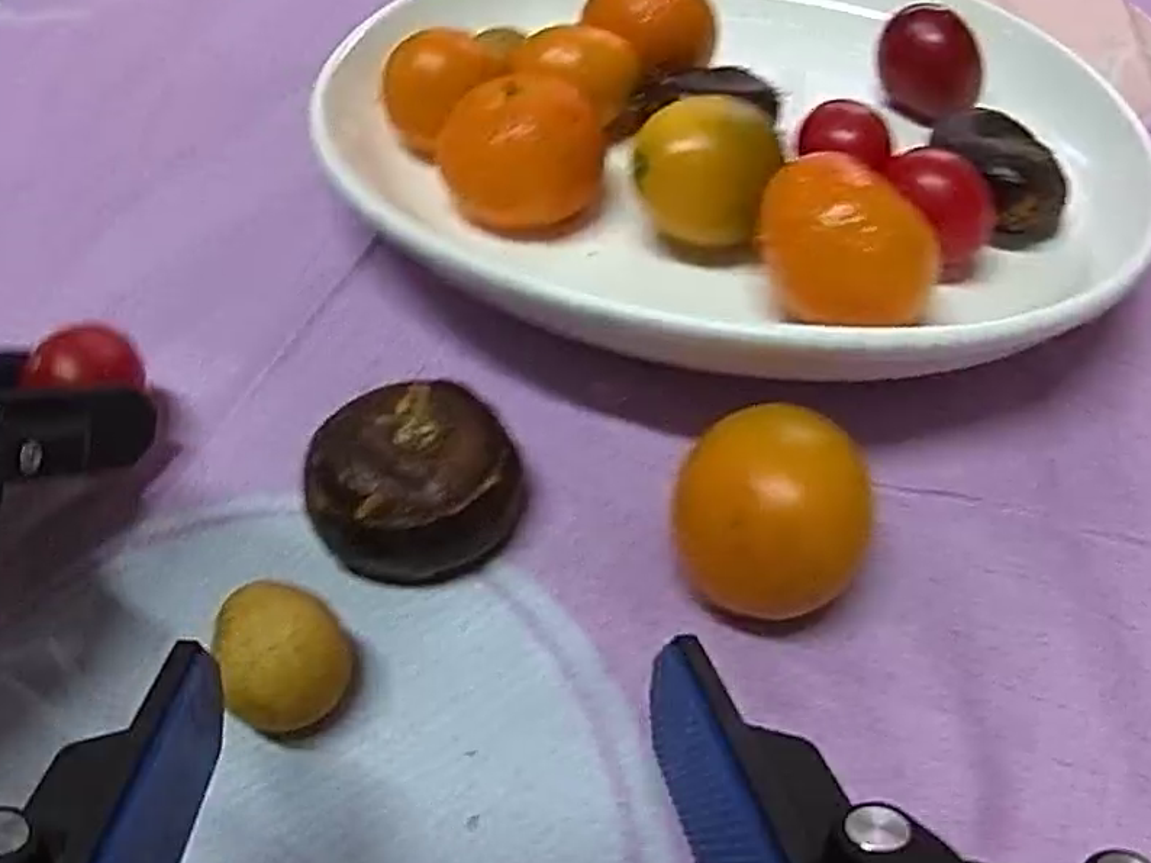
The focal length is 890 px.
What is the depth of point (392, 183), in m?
0.24
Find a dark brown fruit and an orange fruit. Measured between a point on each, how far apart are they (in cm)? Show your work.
Dark brown fruit: at (415, 479), depth ~ 16.2 cm
Orange fruit: at (770, 508), depth ~ 13.9 cm
Offset in the image plane ~ 5.9 cm
Depth offset = 16.2 - 13.9 = 2.3 cm
Distance = sqrt(offset in the image plane**2 + depth offset**2) = sqrt(5.9**2 + 2.3**2) = 6.3 cm
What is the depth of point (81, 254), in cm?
26.4
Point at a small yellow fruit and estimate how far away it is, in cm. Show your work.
Pixel: (284, 656)
Edges: (223, 602), (336, 716)
Size in the image = sqrt((336 - 223)**2 + (716 - 602)**2) = 161 px
Real size ~ 2.8 cm
Distance from the camera = focal length * real size / size in the image = 890 * 2.8 / 161 = 15.5 cm
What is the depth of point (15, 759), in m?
0.15
